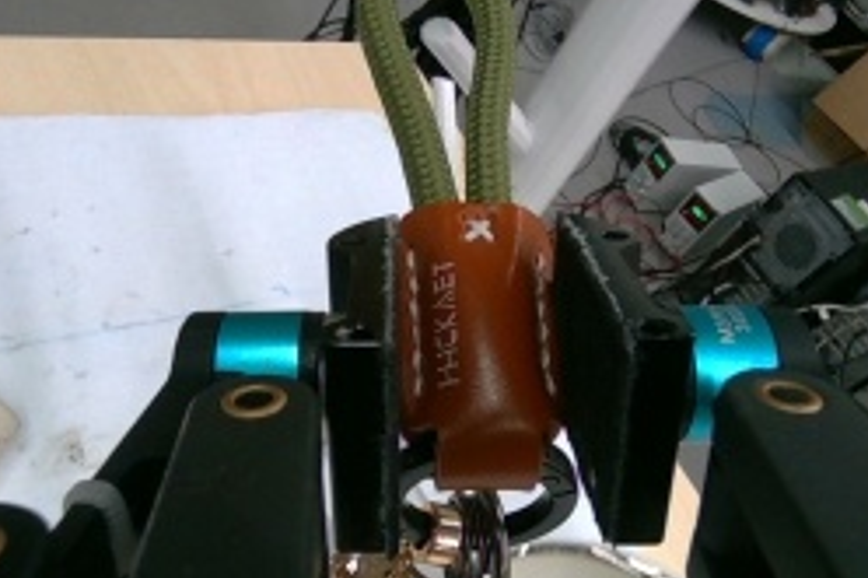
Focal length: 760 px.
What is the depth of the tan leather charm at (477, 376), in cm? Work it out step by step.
True span ≈ 4.1 cm
Opposite edges: (477, 204), (477, 488)
Span in pixels = 488 − 204 = 284 px
Depth = focal length × true span / span in pixels = 760 × 4.1 / 284 = 11.0 cm
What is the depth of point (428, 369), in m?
0.10
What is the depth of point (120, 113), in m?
0.42
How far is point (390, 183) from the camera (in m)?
0.46
